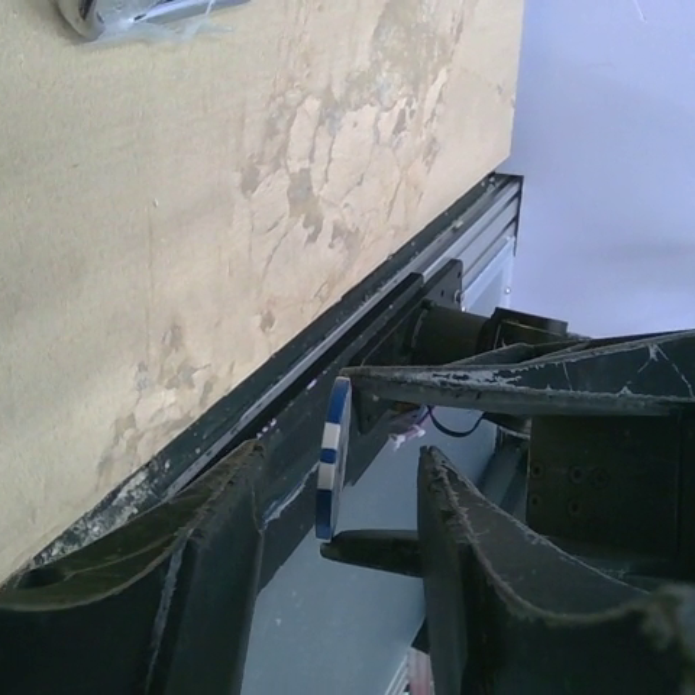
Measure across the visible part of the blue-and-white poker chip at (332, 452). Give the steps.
Physical size ≈ 3.7 cm
Edge pixels: (322, 539), (342, 377)
Size in pixels = √((342 - 322)² + (539 - 377)²) = 163 px
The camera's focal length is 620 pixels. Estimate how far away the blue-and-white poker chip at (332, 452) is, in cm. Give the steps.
Distance = focal length · physical size / size in pixels = 620 · 3.7 / 163 = 14.1 cm
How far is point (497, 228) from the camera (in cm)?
69.3
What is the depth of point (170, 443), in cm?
30.5
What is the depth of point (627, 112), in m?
0.634
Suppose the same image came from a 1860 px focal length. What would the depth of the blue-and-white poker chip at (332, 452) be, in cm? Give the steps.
Distance = focal length · physical size / size in pixels = 1860 · 3.7 / 163 = 42.2 cm
